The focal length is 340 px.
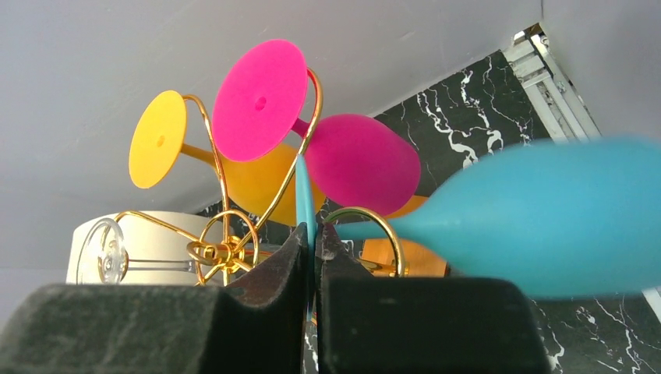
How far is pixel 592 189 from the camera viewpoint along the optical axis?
142mm

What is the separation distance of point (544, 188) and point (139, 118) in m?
0.502

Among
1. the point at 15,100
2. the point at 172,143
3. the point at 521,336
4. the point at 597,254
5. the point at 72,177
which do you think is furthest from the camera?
the point at 72,177

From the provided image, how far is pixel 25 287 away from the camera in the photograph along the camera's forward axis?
2.720 feet

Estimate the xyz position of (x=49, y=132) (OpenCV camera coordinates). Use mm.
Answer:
(-392, -81, 464)

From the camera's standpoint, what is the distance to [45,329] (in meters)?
0.030

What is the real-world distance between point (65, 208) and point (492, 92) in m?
0.782

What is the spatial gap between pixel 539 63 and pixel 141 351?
1.847 ft

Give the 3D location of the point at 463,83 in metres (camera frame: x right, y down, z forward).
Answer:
(0.195, -0.158, 0.497)

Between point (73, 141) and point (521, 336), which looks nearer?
point (521, 336)

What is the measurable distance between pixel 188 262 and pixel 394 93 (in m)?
0.396

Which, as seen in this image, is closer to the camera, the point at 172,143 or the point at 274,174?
the point at 172,143

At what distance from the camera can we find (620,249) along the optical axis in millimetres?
138

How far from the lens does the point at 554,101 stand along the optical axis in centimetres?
43.7

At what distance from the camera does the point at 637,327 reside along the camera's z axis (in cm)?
34.0

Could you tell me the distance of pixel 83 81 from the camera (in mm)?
402

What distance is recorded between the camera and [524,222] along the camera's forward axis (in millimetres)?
145

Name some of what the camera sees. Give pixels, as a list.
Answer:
- blurred blue wine glass [546, 227]
